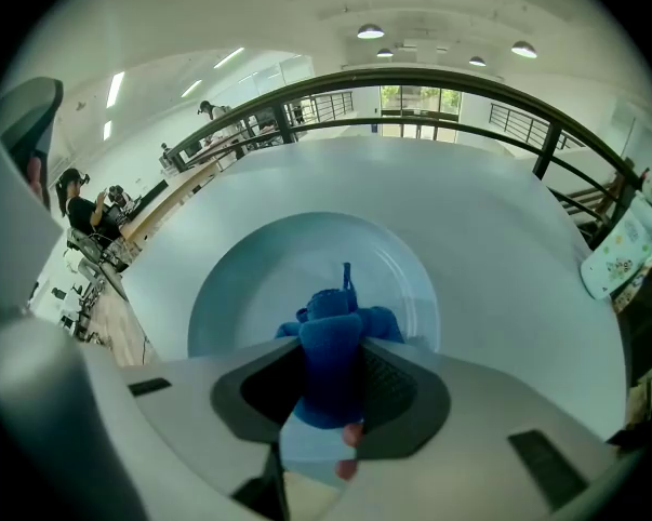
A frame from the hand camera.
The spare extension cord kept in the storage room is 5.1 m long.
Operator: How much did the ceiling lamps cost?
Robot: Can't tell from the photo.
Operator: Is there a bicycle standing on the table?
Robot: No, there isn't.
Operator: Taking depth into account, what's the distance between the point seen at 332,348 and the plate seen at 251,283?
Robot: 15.2 cm
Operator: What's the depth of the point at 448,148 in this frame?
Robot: 38.8 cm
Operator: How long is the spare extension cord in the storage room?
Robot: The spare extension cord is 5.1 m long.
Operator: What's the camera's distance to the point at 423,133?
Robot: 514.7 cm
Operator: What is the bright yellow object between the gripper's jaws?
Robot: The object between the jaws is blue, not yellow, and looks like a soft bundle.
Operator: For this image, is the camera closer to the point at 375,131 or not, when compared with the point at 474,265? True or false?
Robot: False
